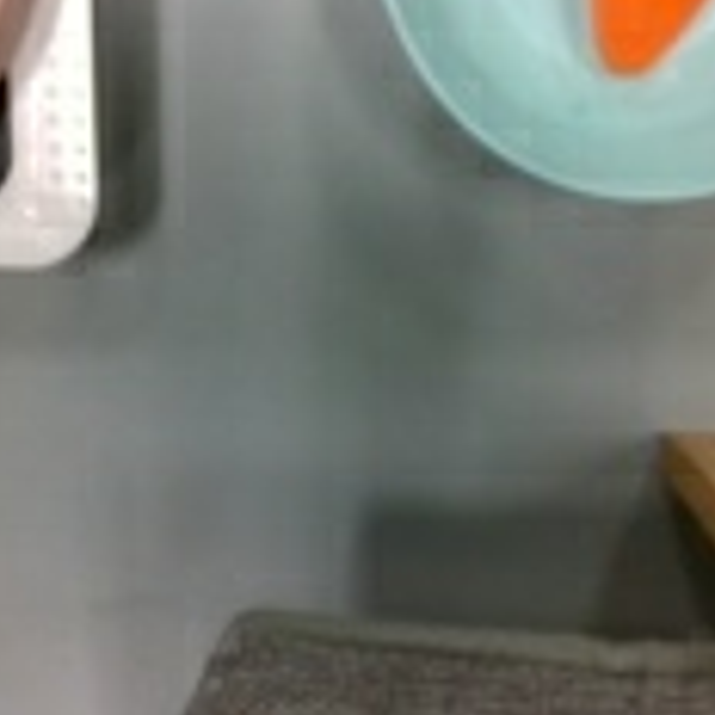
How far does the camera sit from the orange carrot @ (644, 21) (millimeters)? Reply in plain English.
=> The orange carrot @ (644, 21) has a depth from the camera of 226 millimeters.
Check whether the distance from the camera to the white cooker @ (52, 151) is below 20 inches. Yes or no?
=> Yes.
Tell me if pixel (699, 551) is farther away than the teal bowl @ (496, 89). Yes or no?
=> Yes.
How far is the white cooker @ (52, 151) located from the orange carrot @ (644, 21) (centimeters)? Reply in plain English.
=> The white cooker @ (52, 151) and the orange carrot @ (644, 21) sit about 14.6 centimeters from each other.
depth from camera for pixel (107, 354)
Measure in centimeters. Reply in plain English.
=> The camera is separated from pixel (107, 354) by 27.3 centimeters.
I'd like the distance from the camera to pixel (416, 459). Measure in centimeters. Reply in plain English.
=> In camera coordinates, pixel (416, 459) has a depth of 27.9 centimeters.
